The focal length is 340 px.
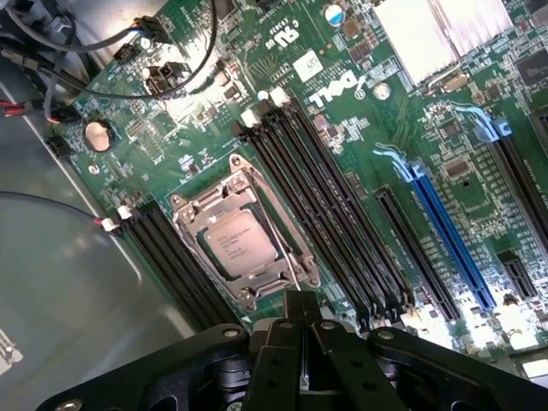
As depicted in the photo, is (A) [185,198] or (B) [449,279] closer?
(B) [449,279]

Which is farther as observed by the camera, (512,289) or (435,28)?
(512,289)

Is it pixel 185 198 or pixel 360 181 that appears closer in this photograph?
pixel 360 181

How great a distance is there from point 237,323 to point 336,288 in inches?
3.36

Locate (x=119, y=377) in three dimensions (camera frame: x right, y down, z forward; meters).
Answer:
(-0.037, 0.040, 0.080)

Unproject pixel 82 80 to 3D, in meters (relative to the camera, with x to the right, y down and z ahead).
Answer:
(-0.142, -0.095, 0.247)

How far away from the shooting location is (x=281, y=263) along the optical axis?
0.734 ft

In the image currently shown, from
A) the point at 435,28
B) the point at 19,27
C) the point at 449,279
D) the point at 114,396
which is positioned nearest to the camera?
the point at 114,396

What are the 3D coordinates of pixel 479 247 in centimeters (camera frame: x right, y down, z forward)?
(11.7, 2.1, 19.0)

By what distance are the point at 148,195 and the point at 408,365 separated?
20.7 centimetres

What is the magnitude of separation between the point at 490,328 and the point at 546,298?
35mm

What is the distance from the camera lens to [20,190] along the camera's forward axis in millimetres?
219

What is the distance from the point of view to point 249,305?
253mm

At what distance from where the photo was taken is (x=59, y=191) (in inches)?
9.51

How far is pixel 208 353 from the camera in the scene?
0.093 meters

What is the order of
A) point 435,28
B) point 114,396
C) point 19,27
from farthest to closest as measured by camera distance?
point 19,27, point 435,28, point 114,396

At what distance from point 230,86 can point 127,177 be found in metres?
0.106

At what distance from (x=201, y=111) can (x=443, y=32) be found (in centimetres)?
13.7

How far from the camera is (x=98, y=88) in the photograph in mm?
226

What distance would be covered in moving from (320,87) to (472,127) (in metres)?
0.081

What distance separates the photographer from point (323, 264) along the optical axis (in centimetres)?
22.3

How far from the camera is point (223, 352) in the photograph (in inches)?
3.75

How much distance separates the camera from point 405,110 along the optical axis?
17.7 cm
